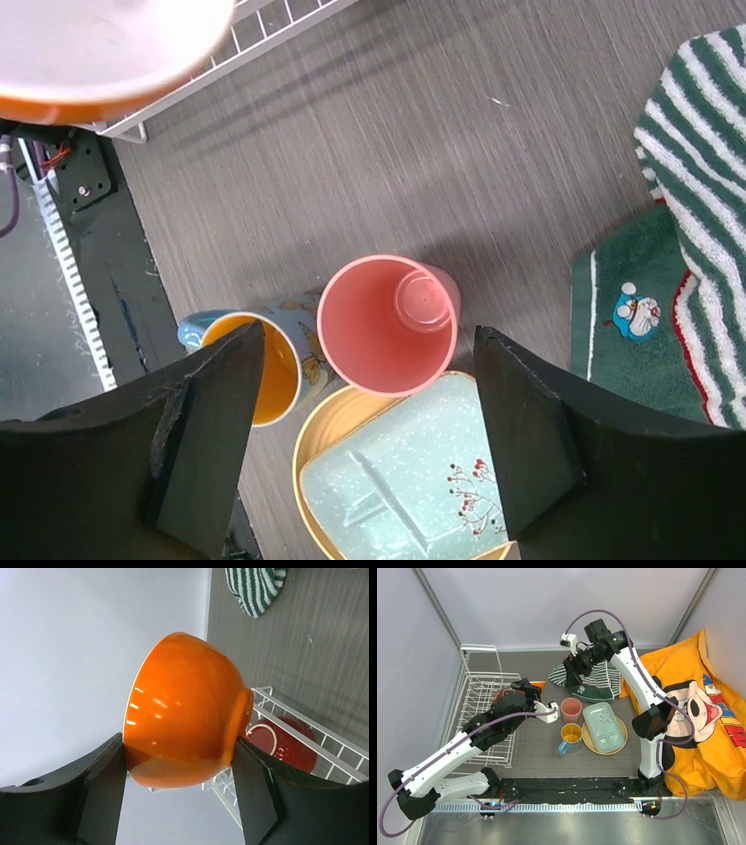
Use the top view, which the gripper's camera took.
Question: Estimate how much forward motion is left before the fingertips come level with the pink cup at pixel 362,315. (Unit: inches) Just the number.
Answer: 4.5

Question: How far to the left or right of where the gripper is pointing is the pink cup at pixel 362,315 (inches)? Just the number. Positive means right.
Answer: -0.3

